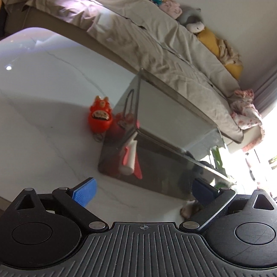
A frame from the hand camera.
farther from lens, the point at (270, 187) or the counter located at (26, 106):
point at (270, 187)
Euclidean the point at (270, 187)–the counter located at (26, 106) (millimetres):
3356
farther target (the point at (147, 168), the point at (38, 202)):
point at (147, 168)
